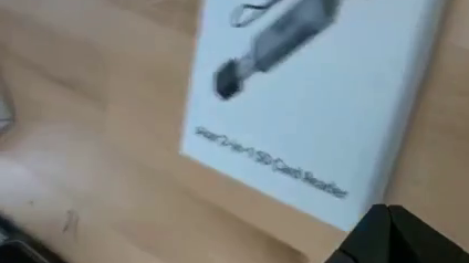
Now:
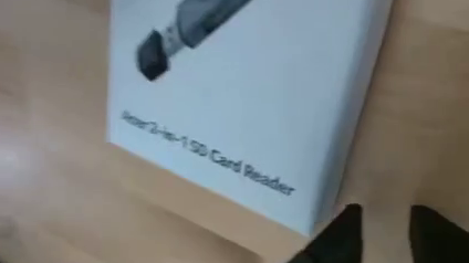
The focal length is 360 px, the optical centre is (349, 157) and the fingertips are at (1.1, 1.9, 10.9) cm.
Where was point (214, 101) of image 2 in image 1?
[281, 117]
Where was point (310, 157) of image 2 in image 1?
[364, 163]
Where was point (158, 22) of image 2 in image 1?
[235, 52]
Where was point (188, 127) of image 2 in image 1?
[255, 139]
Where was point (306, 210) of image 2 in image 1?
[356, 212]
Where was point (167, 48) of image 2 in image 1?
[242, 72]
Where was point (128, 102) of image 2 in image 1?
[204, 117]
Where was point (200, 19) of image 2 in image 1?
[275, 48]
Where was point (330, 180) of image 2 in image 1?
[376, 186]
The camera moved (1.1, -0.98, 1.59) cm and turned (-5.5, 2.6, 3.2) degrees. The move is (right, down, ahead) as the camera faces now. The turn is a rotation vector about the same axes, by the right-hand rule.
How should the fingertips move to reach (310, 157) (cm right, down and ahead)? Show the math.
Match in image 1: (364, 163)
Lens distortion: small
Corrected for the turn = (364, 163) rotated by (5.5, -2.6, -3.2) degrees = (347, 128)
Disparity in x = 347 − 310 = 37 px
Pixels from centre = 347 − 349 = -2 px
Depth = (focal length × move right − pixels from centre × move ahead) ÷ disparity = (360 × 1.1 − (-2) × 1.59) ÷ 37 = (396 − (-3.18)) ÷ 37 = 399.18 ÷ 37 = 10.8 cm
Right of the camera = (x − centre x) × depth ÷ focal length = (310 − 349) × 10.8 ÷ 360 = -1.2 cm
Down from the camera = (y − centre y) × depth ÷ focal length = (157 − 157) × 10.8 ÷ 360 = 0.0 cm
Offset = (right, down, depth) − fingertips = (-1.2, 0.0, 10.8) − (1.1, 1.9, 10.9) = (-2.3, -1.9, -0.1) cm
Between the fingers? maybe
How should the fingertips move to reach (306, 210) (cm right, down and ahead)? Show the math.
Match in image 1: (356, 212)
Lens distortion: small
Corrected for the turn = (356, 212) rotated by (5.5, -2.6, -3.2) degrees = (342, 177)
Disparity in x = 342 − 306 = 36 px
Pixels from centre = 342 − 349 = -7 px
Depth = (focal length × move right − pixels from centre × move ahead) ÷ disparity = (360 × 1.1 − (-7) × 1.59) ÷ 36 = (396 − (-11.13)) ÷ 36 = 407.13 ÷ 36 = 11.3 cm
Right of the camera = (x − centre x) × depth ÷ focal length = (306 − 349) × 11.3 ÷ 360 = -1.3 cm
Down from the camera = (y − centre y) × depth ÷ focal length = (210 − 157) × 11.3 ÷ 360 = 1.7 cm
Offset = (right, down, depth) − fingertips = (-1.3, 1.7, 11.3) − (1.1, 1.9, 10.9) = (-2.4, -0.2, 0.4) cm
Between the fingers? maybe
